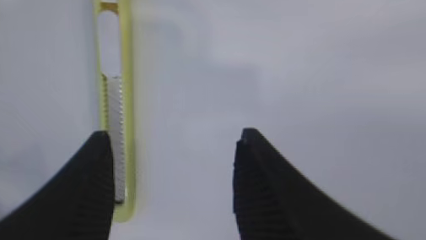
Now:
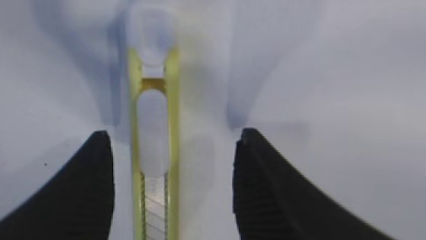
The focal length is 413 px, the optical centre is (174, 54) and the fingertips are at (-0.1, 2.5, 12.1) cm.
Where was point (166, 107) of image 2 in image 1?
[118, 24]
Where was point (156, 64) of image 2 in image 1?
out of view
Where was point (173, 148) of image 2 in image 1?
[126, 59]
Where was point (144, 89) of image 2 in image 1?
[102, 10]
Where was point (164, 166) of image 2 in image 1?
[119, 70]
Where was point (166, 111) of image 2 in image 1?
[118, 27]
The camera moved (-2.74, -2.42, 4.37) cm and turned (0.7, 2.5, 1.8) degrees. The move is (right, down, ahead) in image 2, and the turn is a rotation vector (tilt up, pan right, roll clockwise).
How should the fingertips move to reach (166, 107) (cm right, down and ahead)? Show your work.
Same point in image 1: (118, 24)
Lens distortion: small
With the camera's turn undone = (118, 24) rotated by (-0.7, -2.5, -1.8) degrees = (99, 31)
Shift in y = 31 - 107 = -76 px
Pixels from centre = 31 - 54 = -23 px
Depth = (focal length * move down - pixels from centre * move ahead) / shift = (413 * (-2.42) - (-23) * 4.37) / (-76) = (-999.46 - (-100.51)) / (-76) = -898.95 / (-76) = 11.8 cm
Right of the camera = (x - centre x) * depth / focal length = (166 - 174) * 11.8 / 413 = -0.2 cm
Down from the camera = (y - centre y) * depth / focal length = (107 - 54) * 11.8 / 413 = 1.5 cm
From the fingertips = (right, down, depth) - fingertips = (-0.2, 1.5, 11.8) - (-0.1, 2.5, 12.1) = (-0.1, -1.0, -0.3) cm
Between the fingers? maybe
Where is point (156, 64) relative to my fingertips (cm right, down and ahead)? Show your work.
Same point in image 1: out of view, so can't triangulate
Depth ~ 11.6 cm
Right of the camera = (x - centre x) * depth / focal length = (156 - 174) * 11.6 / 413 = -0.5 cm
Down from the camera = (y - centre y) * depth / focal length = (64 - 54) * 11.6 / 413 = 0.3 cm
From the fingertips = (right, down, depth) - fingertips = (-0.5, 0.3, 11.6) - (-0.1, 2.5, 12.1) = (-0.4, -2.2, -0.5) cm
Between the fingers? no
